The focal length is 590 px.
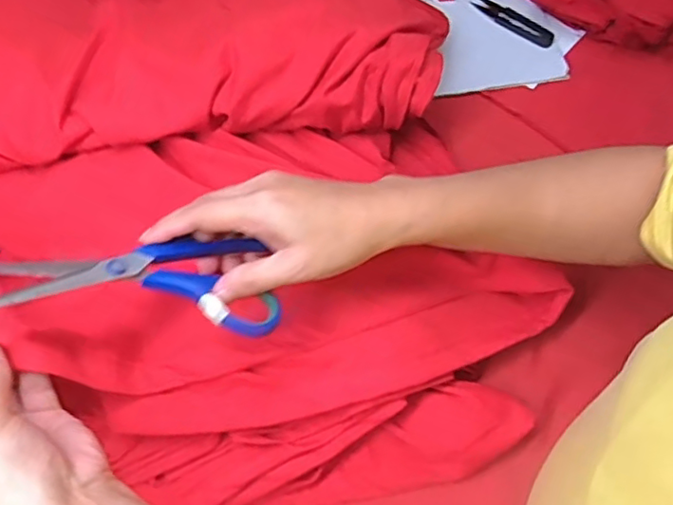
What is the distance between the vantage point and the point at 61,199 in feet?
1.496

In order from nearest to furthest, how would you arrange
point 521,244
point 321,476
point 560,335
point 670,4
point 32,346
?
point 32,346
point 521,244
point 321,476
point 560,335
point 670,4

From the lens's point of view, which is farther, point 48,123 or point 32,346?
point 48,123

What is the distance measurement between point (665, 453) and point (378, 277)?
21.3 centimetres

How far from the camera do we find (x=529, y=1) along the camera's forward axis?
0.639 meters

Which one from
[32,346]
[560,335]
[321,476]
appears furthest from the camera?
[560,335]

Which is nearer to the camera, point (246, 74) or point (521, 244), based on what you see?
point (521, 244)

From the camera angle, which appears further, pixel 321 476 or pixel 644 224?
pixel 321 476

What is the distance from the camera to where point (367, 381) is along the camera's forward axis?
0.412 metres

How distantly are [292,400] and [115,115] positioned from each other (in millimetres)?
259

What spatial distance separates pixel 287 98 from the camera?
0.462 m

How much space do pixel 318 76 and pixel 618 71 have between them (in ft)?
1.124

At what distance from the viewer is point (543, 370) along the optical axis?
18.64 inches

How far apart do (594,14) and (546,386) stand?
38.4cm

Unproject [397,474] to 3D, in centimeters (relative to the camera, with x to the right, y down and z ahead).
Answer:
(4.6, 16.6, 44.0)

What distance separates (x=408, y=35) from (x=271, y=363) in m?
0.281

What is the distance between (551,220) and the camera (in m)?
0.378

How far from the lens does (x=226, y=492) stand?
41.9 centimetres

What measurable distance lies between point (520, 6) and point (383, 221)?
428mm

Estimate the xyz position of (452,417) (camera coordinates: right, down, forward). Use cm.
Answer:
(8.7, 12.3, 43.6)

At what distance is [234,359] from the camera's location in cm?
41.6

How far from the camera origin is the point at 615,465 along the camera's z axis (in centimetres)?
29.1

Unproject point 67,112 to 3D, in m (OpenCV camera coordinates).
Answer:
(-0.209, -0.109, 0.468)
